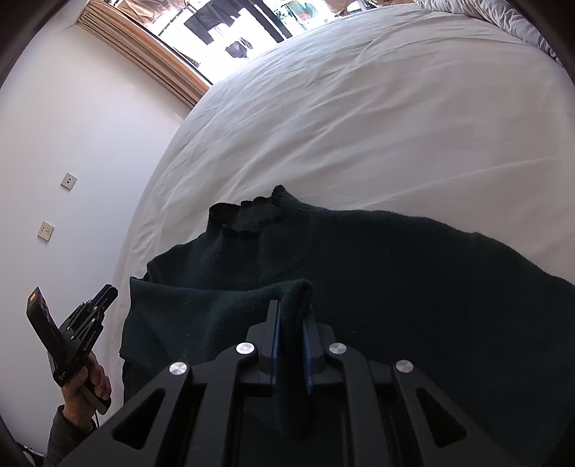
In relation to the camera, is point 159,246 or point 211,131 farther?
point 211,131

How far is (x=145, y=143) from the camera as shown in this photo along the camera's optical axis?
1156mm

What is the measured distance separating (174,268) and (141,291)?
66 millimetres

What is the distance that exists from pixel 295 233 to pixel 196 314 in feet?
0.360

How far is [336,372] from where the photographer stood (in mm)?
70

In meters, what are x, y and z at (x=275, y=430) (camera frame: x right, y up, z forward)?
(-0.008, -0.112, 0.102)

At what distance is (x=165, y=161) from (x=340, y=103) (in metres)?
0.524

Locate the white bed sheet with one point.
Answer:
(359, 107)

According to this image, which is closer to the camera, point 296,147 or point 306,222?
point 306,222

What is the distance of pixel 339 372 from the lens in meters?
0.069

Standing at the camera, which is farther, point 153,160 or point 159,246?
point 153,160

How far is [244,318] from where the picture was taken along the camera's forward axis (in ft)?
0.463

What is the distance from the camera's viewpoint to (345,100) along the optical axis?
0.674 ft

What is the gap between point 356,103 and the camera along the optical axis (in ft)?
0.634

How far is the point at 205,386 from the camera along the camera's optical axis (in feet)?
0.204

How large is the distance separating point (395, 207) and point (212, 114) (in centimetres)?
53.9

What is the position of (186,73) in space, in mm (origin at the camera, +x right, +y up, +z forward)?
(-804, 1398, 1197)

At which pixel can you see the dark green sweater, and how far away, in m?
(377,272), 0.114 m

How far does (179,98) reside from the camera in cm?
137.9
